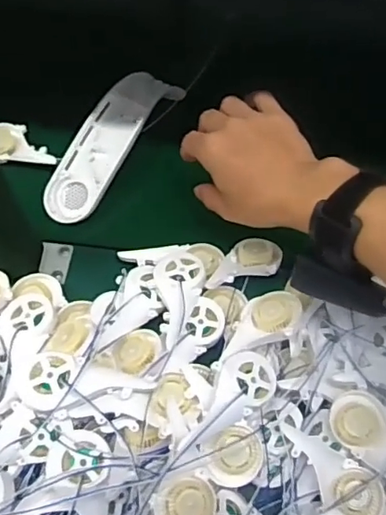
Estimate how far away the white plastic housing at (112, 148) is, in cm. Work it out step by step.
Opposite edges: (157, 79), (49, 216)
Physical size ≈ 17.5 cm
Size in the image = √((157 - 49)² + (216 - 79)²) = 174 px
Focal length ≈ 530 px
Depth = focal length × physical size / size in the image = 530 × 17.5 / 174 = 53.3 cm
